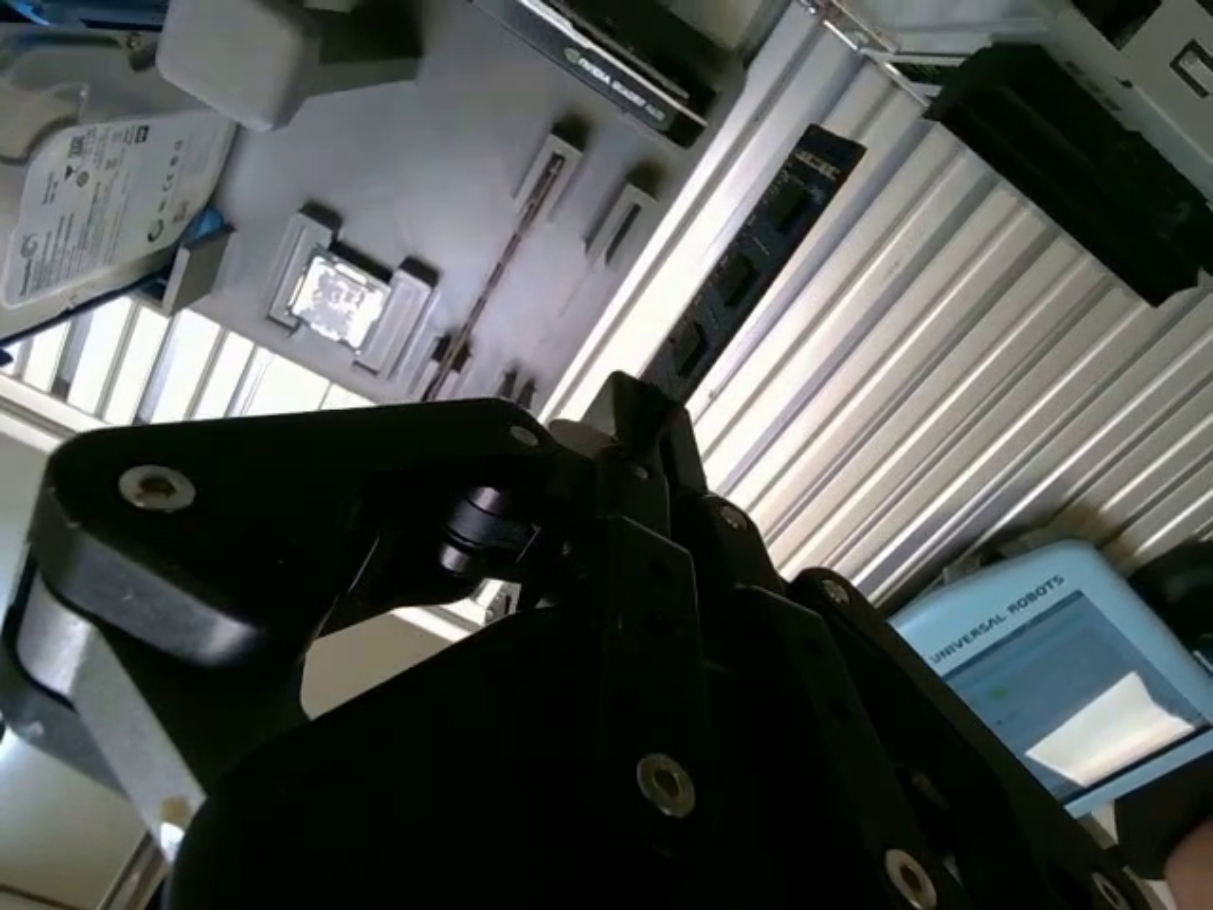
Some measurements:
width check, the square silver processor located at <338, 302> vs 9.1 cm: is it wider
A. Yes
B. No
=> B.
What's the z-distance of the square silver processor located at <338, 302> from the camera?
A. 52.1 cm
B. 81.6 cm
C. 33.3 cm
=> C.
